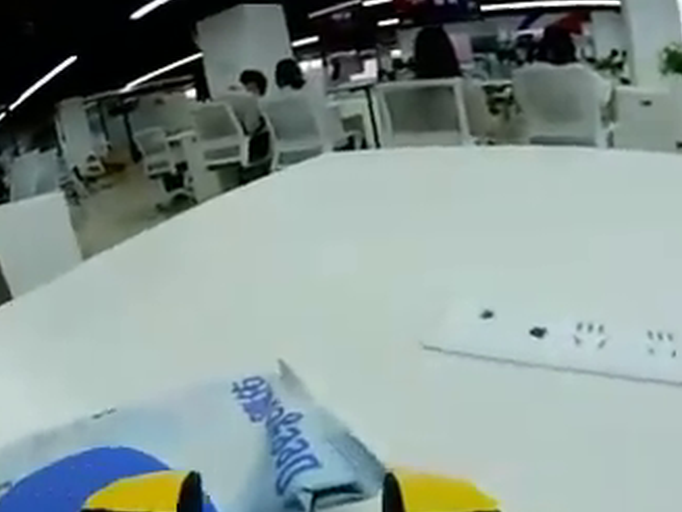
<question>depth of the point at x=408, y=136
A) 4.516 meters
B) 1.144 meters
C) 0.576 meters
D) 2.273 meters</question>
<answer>D</answer>
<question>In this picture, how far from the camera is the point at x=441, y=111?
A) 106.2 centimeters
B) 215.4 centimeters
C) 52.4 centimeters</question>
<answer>B</answer>
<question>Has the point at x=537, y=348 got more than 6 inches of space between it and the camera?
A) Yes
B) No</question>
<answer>A</answer>
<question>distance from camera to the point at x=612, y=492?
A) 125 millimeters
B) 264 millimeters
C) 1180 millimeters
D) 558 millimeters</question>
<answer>A</answer>
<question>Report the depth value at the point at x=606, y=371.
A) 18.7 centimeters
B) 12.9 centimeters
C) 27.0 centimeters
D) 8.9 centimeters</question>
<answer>A</answer>
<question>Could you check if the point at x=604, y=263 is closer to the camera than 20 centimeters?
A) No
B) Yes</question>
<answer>A</answer>
